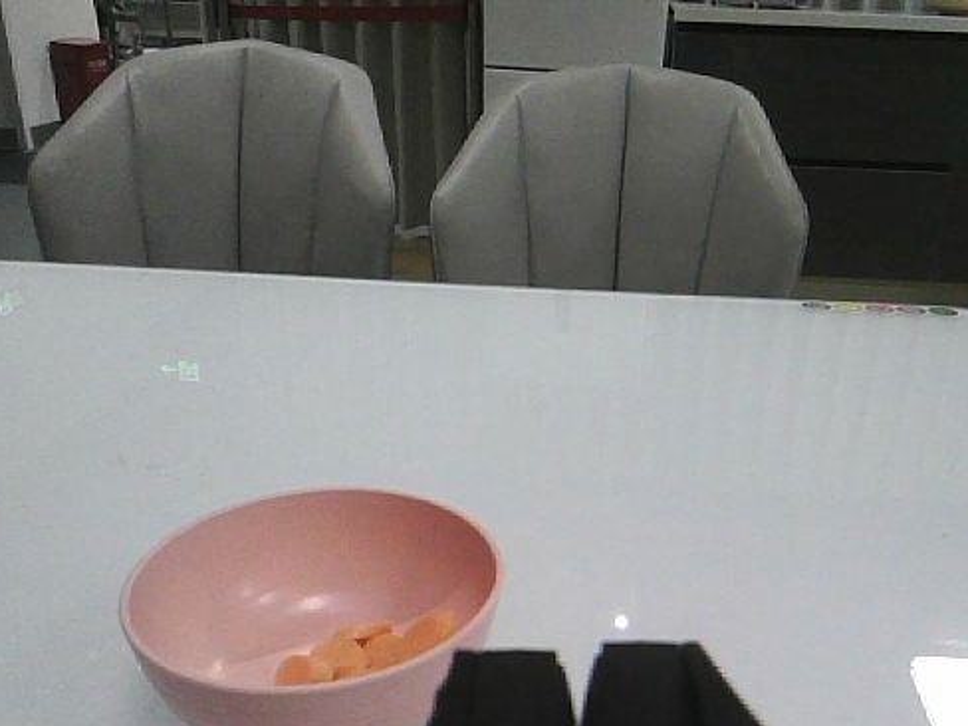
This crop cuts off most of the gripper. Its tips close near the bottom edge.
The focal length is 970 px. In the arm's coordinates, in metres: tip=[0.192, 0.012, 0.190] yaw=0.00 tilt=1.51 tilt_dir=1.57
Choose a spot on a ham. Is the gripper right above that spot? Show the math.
Ham: pixel (363, 651)
Spot straight below the gripper: below the image
Error right in the image ≈ -0.081 m
Error up in the image ≈ 0.219 m
Image right, in the arm's axes = (cos(yaw), sin(yaw)) = (cos(0.00), sin(0.00)) = (1.000, 0.000)
Image up, in the arm's axes = (-sin(yaw), cos(yaw)) = (0.000, 1.000)
Move = error right × image right + error up × image up = -0.081 × (1.000, 0.000) + 0.219 × (0.000, 1.000) = (-0.081, 0.219) m
New position = tip + move = (0.192, 0.012) + (-0.081, 0.219) = (0.111, 0.231) m
Distance to move = √((-0.081)² + 0.219²) = 0.233 m
Lined up (within 0.02 m)? 0.233 ≥ 0.02, so no
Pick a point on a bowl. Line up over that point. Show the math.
Bowl: pixel (314, 617)
Spot straight below the gripper: below the image
Error right in the image ≈ -0.101 m
Error up in the image ≈ 0.229 m
Image right, in the arm's axes = (cos(yaw), sin(yaw)) = (cos(0.00), sin(0.00)) = (1.000, 0.000)
Image up, in the arm's axes = (-sin(yaw), cos(yaw)) = (0.000, 1.000)
Move = error right × image right + error up × image up = -0.101 × (1.000, 0.000) + 0.229 × (0.000, 1.000) = (-0.101, 0.229) m
New position = tip + move = (0.192, 0.012) + (-0.101, 0.229) = (0.091, 0.241) m
Distance to move = √((-0.101)² + 0.229²) = 0.250 m
Already lined up (within 0.02 m)? 0.250 ≥ 0.02, so no
